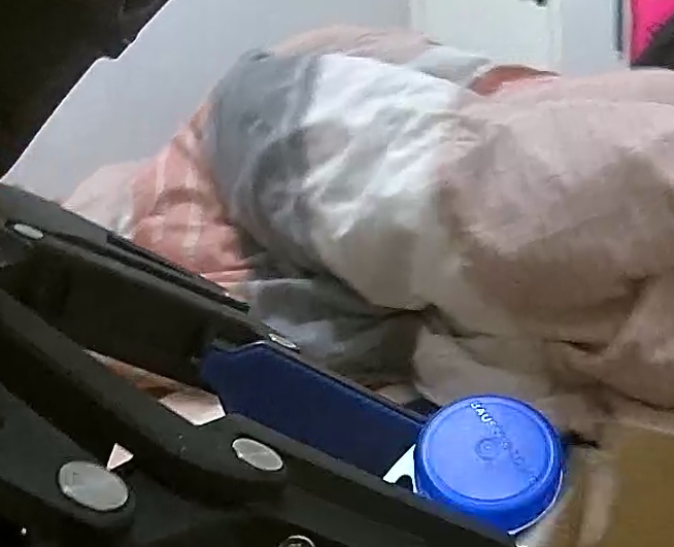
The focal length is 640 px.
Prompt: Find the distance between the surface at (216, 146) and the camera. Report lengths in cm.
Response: 68.7 cm

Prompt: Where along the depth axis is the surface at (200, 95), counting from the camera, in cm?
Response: 270.1 cm

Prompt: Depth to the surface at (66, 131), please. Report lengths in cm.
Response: 232.7 cm

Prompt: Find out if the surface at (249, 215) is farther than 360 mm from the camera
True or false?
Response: True

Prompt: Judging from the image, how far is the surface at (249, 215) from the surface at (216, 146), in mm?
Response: 106 mm

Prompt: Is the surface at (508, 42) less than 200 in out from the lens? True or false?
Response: True

